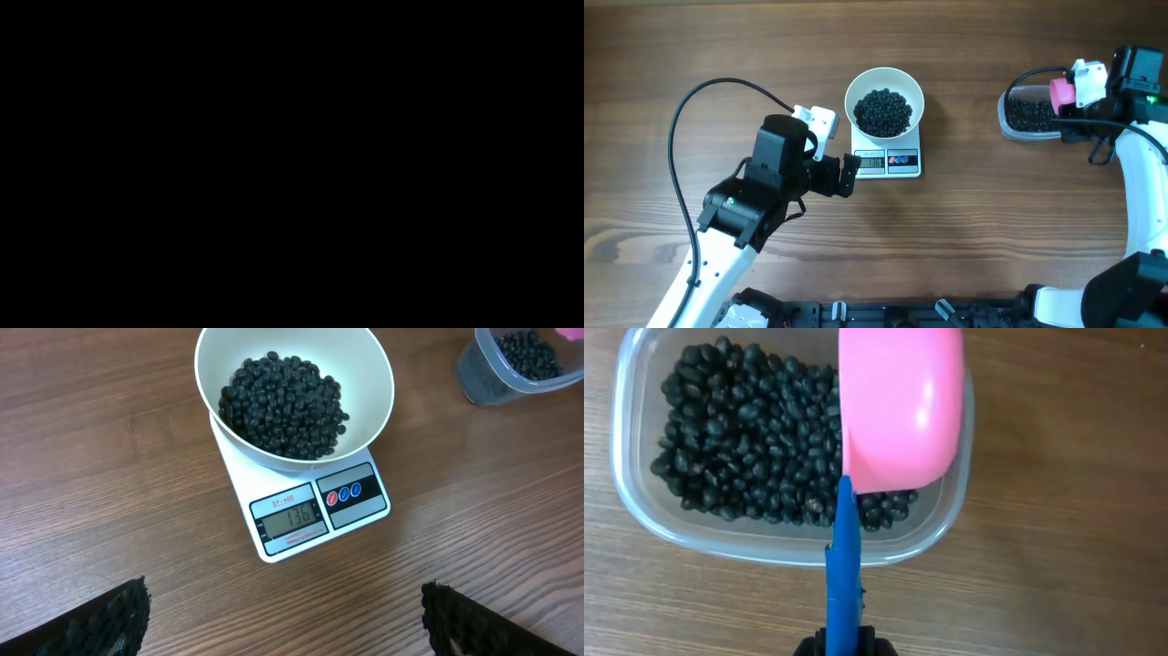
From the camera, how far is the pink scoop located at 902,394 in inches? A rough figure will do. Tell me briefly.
About 4 inches.
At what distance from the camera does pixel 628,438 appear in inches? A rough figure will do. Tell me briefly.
About 6 inches from the camera.
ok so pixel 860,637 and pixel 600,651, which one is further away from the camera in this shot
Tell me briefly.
Pixel 600,651, it's more distant.
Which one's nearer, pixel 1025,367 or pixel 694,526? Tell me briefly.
It looks like pixel 694,526 is nearer.
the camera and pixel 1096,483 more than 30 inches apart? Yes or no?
no
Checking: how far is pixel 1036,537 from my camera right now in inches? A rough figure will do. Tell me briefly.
Looks like 11 inches.
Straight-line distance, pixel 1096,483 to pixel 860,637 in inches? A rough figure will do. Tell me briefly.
My estimate is 10 inches.
